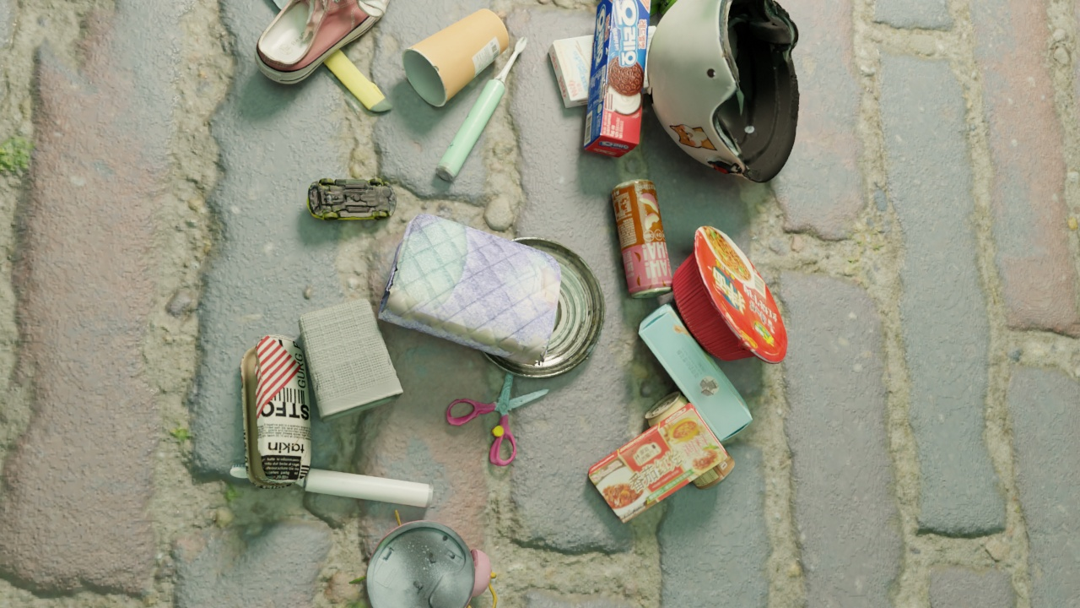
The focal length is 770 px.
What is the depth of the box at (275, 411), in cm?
84.7
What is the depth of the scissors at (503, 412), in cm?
93.2
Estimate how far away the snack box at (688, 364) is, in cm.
96.9
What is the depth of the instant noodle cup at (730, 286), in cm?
97.3
